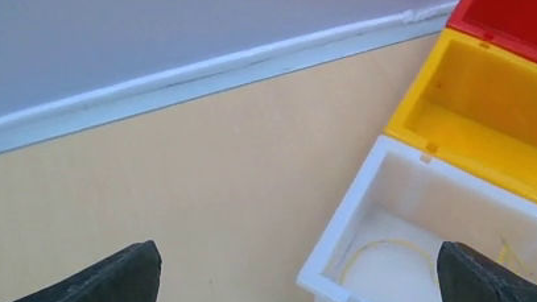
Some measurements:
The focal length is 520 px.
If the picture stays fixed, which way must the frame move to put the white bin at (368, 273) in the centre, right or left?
right
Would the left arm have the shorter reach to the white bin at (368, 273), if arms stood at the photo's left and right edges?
no
